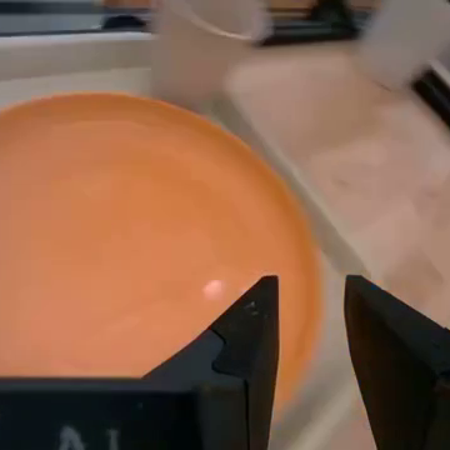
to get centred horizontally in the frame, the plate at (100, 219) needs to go right.
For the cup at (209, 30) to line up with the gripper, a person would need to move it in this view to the right.
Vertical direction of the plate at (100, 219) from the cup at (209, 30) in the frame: down
